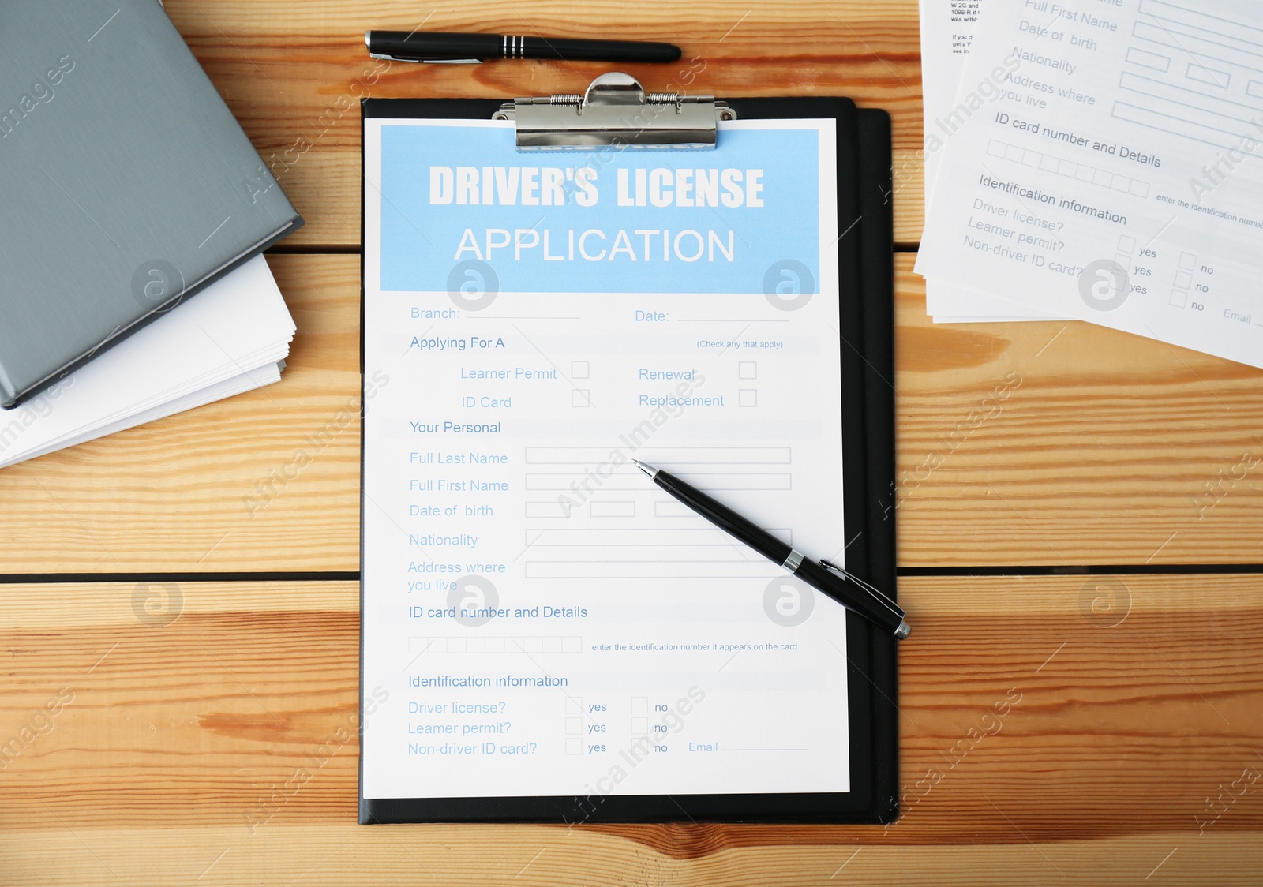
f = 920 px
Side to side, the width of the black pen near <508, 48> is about 0.4 inches.
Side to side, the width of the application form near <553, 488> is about 8.1 inches.
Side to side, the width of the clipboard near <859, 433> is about 9.2 inches.
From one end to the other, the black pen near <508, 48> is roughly 5.5 inches.
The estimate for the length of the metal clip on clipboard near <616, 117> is 4.2 inches.
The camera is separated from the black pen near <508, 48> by 16.1 inches.
